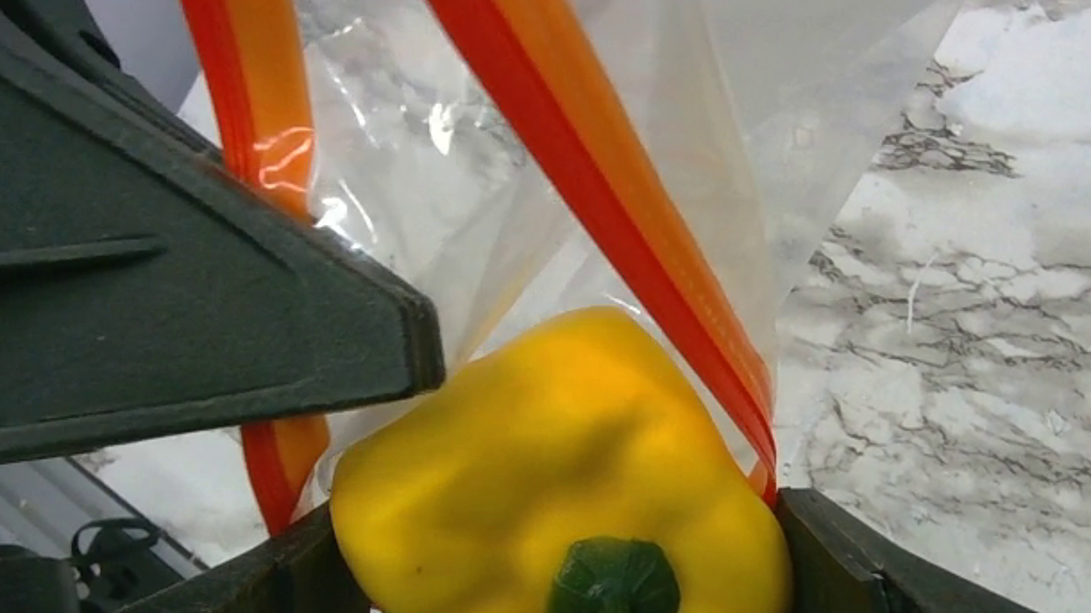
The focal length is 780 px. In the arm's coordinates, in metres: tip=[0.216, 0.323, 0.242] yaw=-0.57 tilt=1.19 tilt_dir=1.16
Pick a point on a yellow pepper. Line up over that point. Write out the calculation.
Yellow pepper: pixel (562, 542)
Going straight down, the gripper lands at: (581, 504)
Gap right in the picture ≈ 0.011 m (measured in the arm's xy plane; from this camera angle, the point appears left of the landing spot)
Gap up in the picture ≈ -0.011 m
Picture right, in the arm's axes = (cos(yaw), sin(yaw)) = (cos(-0.57), sin(-0.57)) = (0.842, -0.540)
Picture up, in the arm's axes = (-sin(yaw), cos(yaw)) = (0.540, 0.842)
Move = gap right × picture right + gap up × picture up = 0.011 × (0.842, -0.540) + (-0.011) × (0.540, 0.842) = (0.003, -0.015) m
Goal = tip + move = (0.216, 0.323) + (0.003, -0.015) = (0.219, 0.308) m
Length of the move = √(0.003² + (-0.015)²) = 0.015 m
Lined up already (within 0.02 m)? 0.015 < 0.02, so yes
